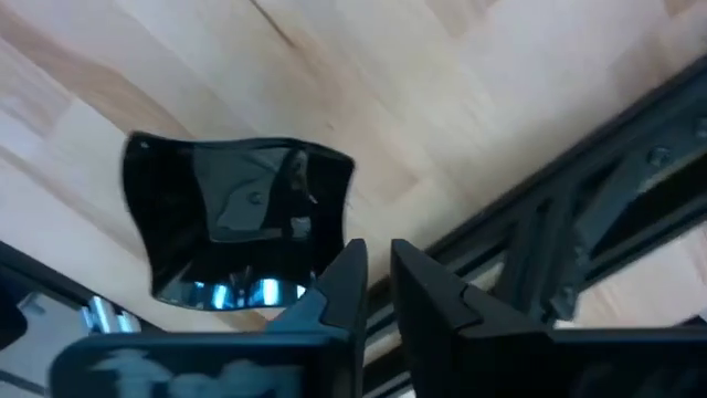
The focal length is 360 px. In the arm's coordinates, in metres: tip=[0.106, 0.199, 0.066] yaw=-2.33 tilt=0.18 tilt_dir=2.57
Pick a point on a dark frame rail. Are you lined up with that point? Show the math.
Dark frame rail: pixel (552, 239)
Going straight down, the gripper lands at: (368, 154)
Error right in the image ≈ 0.082 m
Error up in the image ≈ -0.027 m
Image right, in the arm's axes = (cos(yaw), sin(yaw)) = (cos(-2.33), sin(-2.33)) = (-0.688, -0.725)
Image up, in the arm's axes = (-sin(yaw), cos(yaw)) = (0.725, -0.688)
Move = error right × image right + error up × image up = 0.082 × (-0.688, -0.725) + (-0.027) × (0.725, -0.688) = (-0.076, -0.041) m
New position = tip + move = (0.106, 0.199) + (-0.076, -0.041) = (0.030, 0.158) m
Distance to move = √((-0.076)² + (-0.041)²) = 0.086 m
Lined up (within 0.02 m)? 0.086 ≥ 0.02, so no
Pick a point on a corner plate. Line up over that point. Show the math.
Corner plate: pixel (227, 226)
Going straight down, the gripper lands at: (368, 154)
Error right in the image ≈ -0.073 m
Error up in the image ≈ -0.036 m
Image right, in the arm's axes = (cos(yaw), sin(yaw)) = (cos(-2.33), sin(-2.33)) = (-0.688, -0.725)
Image up, in the arm's axes = (-sin(yaw), cos(yaw)) = (0.725, -0.688)
Move = error right × image right + error up × image up = -0.073 × (-0.688, -0.725) + (-0.036) × (0.725, -0.688) = (0.024, 0.078) m
New position = tip + move = (0.106, 0.199) + (0.024, 0.078) = (0.130, 0.277) m
Distance to move = √(0.024² + 0.078²) = 0.082 m
Already lined up (within 0.02 m)? 0.082 ≥ 0.02, so no
